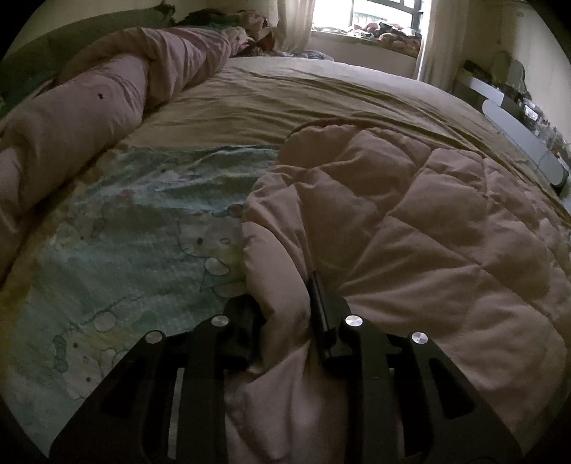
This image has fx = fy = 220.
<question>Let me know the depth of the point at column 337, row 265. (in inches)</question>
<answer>Around 5.2 inches</answer>
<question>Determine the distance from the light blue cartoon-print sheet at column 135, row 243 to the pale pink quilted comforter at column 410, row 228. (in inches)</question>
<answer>Around 10.1 inches</answer>
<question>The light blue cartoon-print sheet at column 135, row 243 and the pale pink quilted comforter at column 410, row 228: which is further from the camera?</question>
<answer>The light blue cartoon-print sheet</answer>
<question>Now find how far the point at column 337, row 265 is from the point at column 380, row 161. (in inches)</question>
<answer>Around 3.4 inches</answer>
